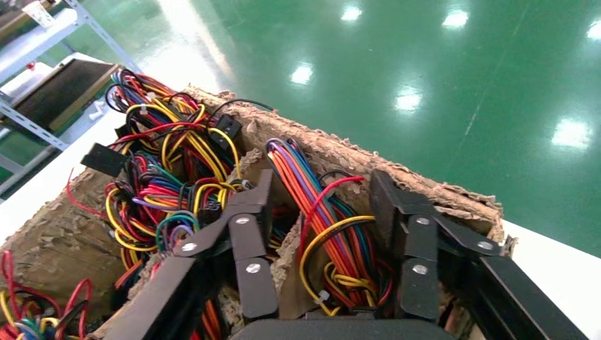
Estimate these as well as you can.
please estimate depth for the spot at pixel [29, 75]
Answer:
About 2189 millimetres from the camera.
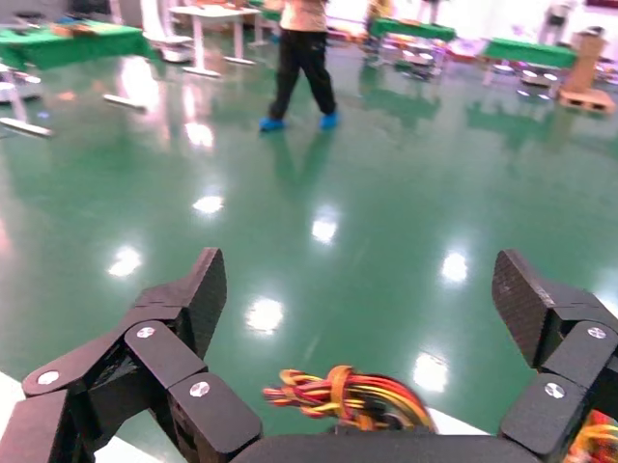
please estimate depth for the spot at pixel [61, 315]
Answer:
About 1754 millimetres from the camera.
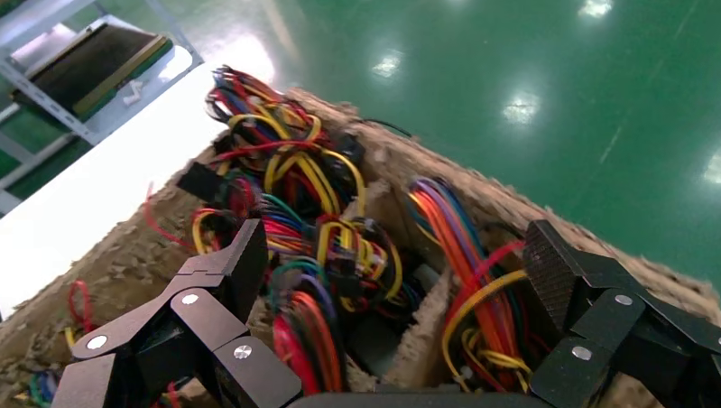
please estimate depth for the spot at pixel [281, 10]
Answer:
About 2431 millimetres from the camera.
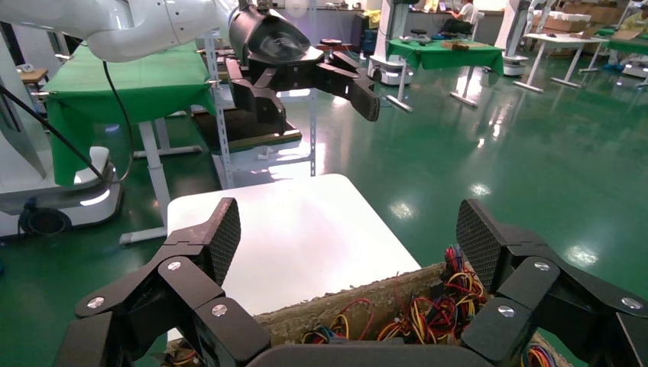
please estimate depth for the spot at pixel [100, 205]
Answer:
About 1757 millimetres from the camera.
